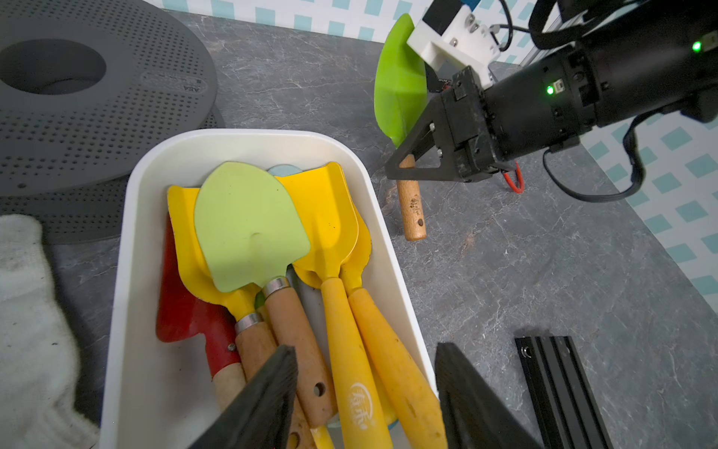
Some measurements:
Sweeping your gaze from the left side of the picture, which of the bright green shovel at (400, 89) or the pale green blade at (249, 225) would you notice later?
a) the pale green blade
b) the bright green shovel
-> b
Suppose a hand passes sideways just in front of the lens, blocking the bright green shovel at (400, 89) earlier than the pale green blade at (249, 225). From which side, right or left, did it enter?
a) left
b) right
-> b
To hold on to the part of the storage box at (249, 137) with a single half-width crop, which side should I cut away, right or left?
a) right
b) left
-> a
